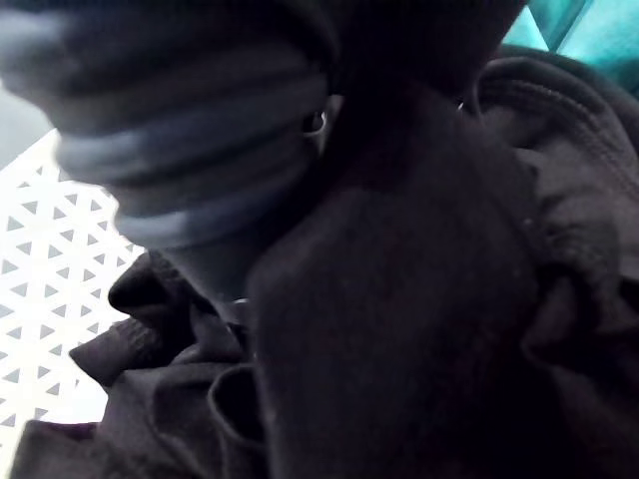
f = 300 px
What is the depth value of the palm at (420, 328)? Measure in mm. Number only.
68

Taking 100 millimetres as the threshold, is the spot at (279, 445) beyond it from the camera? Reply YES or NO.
NO.

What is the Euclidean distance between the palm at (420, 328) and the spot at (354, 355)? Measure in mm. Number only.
16

